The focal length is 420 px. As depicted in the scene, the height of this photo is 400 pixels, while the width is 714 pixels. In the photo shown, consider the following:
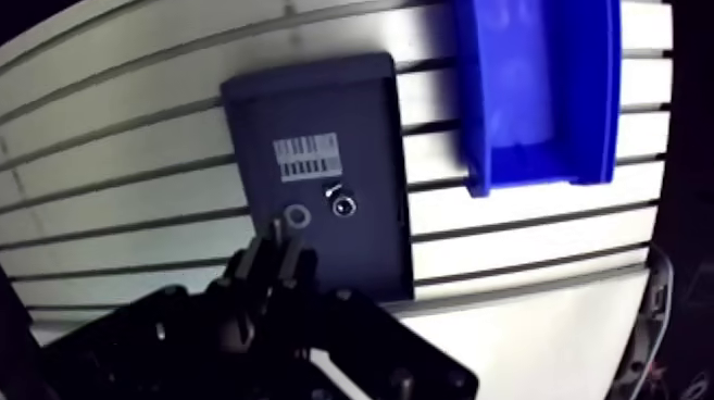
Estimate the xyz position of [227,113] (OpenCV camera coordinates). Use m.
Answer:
(-0.094, -0.064, 0.291)

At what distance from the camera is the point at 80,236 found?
381mm

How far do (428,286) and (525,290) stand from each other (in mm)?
101

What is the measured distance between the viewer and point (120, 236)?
37.6 cm

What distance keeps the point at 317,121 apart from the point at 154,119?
0.15 meters

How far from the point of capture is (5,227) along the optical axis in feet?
1.24

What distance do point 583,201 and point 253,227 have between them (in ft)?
1.00

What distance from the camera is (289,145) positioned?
0.33 meters

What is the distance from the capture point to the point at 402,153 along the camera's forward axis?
1.007ft

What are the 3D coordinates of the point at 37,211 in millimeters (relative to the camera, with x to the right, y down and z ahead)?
(-358, 10, 366)

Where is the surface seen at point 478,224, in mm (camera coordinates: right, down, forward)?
(109, 22, 362)

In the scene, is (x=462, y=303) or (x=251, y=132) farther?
(x=462, y=303)

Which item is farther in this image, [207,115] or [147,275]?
[147,275]

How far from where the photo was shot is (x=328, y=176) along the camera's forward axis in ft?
1.10

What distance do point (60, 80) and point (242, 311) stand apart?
1.082 feet

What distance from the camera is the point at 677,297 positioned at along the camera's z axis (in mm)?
1637

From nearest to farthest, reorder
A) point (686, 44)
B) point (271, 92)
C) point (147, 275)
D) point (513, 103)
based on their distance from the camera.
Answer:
point (271, 92)
point (513, 103)
point (147, 275)
point (686, 44)

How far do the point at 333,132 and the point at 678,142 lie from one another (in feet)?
5.42

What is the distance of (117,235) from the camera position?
37.5cm

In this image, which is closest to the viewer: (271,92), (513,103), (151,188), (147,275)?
(271,92)

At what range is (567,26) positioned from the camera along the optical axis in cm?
26.9

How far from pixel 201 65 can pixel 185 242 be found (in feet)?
0.56

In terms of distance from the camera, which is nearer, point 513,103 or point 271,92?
point 271,92
